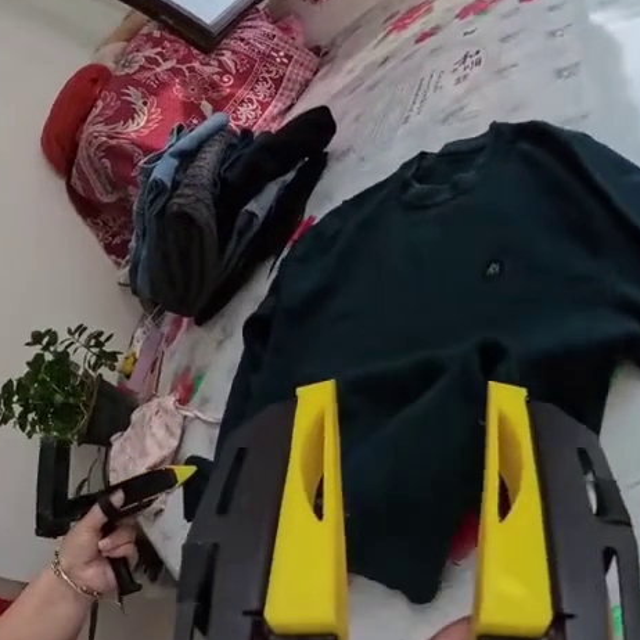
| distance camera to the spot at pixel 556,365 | 302 mm |
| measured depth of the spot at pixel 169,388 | 1278 mm |
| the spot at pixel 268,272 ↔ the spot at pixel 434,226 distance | 542 mm |
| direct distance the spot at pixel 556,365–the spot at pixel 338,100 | 1380 mm |
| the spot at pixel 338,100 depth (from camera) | 1368 mm |
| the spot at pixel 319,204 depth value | 984 mm |
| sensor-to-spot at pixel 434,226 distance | 565 mm |
